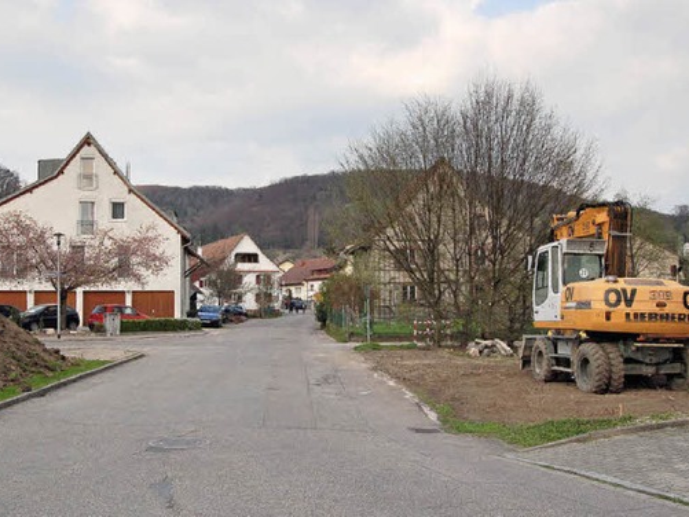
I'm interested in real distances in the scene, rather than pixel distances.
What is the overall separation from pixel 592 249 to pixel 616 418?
573cm

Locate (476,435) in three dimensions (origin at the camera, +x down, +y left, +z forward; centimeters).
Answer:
(256, -191, 1168)

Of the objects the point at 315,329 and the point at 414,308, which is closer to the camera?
the point at 414,308

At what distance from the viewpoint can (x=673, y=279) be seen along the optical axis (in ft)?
54.9

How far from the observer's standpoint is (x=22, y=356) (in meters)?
18.0

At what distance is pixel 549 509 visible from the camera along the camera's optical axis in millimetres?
7090

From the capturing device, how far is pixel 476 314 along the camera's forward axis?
29.7 metres

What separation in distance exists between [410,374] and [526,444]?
949 cm

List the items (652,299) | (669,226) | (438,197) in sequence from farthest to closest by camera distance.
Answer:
(669,226) → (438,197) → (652,299)

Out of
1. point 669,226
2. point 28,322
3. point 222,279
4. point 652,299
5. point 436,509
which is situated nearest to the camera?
point 436,509

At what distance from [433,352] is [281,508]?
72.9 feet

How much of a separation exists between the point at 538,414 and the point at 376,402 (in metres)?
3.42

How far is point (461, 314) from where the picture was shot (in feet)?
98.6

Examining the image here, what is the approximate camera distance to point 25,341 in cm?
1931

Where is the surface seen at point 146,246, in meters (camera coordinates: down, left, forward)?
(-0.69, 11.64, 46.72)

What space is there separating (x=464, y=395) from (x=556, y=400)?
193 cm

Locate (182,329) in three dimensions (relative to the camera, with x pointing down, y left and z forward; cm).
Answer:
(399, 915, 4489)

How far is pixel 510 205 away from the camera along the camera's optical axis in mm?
29156

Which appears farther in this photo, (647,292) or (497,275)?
(497,275)

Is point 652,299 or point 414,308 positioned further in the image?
point 414,308

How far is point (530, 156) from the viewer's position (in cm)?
2884

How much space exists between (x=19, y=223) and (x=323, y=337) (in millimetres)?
18309

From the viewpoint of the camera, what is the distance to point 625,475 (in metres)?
8.56
